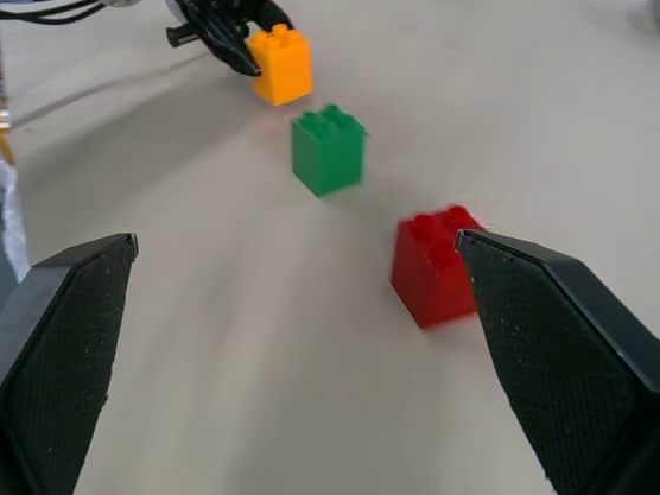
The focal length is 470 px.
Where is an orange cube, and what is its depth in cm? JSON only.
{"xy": [279, 50], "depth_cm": 33.4}
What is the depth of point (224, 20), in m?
0.355
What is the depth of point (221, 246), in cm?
25.5
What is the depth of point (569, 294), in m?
0.069
